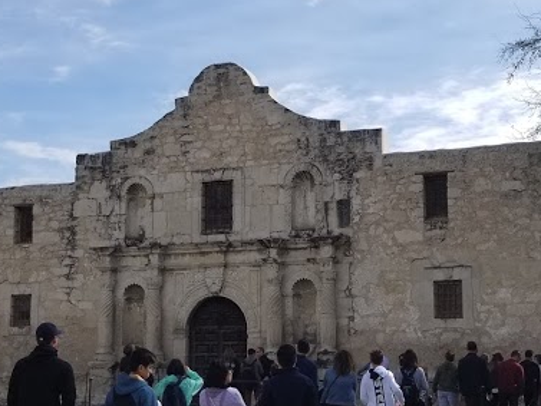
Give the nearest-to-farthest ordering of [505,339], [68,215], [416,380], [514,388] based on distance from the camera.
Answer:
[416,380], [514,388], [505,339], [68,215]

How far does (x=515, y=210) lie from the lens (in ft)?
71.1

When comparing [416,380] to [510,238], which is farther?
[510,238]

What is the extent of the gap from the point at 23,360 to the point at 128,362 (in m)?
0.92

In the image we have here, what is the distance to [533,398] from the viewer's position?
705 inches

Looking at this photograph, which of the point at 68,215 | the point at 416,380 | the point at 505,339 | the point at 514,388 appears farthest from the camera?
the point at 68,215

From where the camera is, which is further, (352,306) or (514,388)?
(352,306)

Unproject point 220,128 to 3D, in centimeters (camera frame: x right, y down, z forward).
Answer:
(-123, -183, 2455)

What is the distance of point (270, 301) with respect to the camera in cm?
2337

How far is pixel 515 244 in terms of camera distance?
21537 mm

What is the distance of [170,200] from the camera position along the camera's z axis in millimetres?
24861

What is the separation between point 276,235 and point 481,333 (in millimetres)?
5315

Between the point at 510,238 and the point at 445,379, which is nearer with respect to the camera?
the point at 445,379

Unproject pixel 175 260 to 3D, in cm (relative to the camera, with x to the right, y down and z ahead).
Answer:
(-233, 142, 2466)

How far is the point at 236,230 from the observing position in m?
24.0

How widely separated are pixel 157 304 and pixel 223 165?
377cm

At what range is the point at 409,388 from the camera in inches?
554

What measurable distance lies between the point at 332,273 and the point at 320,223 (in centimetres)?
123

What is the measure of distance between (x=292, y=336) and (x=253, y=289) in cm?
146

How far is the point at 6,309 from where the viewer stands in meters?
26.1

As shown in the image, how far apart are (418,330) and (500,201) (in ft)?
11.2

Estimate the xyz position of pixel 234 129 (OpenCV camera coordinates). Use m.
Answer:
(-0.87, -1.79, 24.39)

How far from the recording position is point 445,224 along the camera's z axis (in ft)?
73.0
